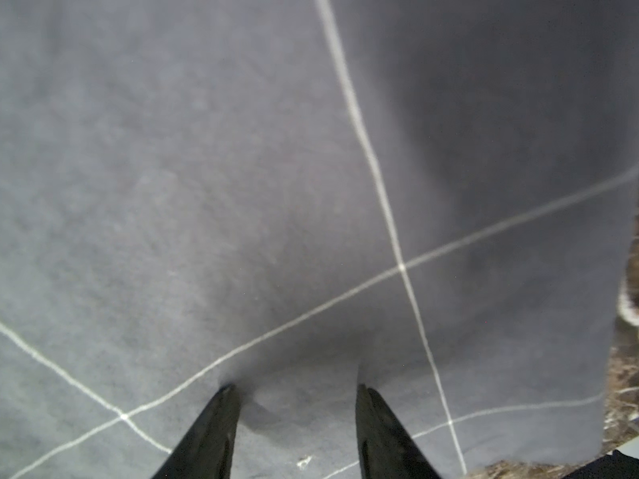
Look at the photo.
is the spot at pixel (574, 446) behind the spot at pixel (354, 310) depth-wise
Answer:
Yes.
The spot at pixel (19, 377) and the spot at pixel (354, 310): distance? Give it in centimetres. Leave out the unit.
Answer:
10.4
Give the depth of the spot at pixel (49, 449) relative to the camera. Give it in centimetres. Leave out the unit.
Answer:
8.6
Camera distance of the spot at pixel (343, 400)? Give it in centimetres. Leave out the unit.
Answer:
11.0
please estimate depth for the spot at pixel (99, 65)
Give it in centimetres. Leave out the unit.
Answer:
4.6
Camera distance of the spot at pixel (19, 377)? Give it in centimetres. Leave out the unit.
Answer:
7.1
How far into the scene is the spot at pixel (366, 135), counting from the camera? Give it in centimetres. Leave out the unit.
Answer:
6.3
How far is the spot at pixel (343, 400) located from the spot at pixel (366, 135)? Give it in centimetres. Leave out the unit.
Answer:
9.5
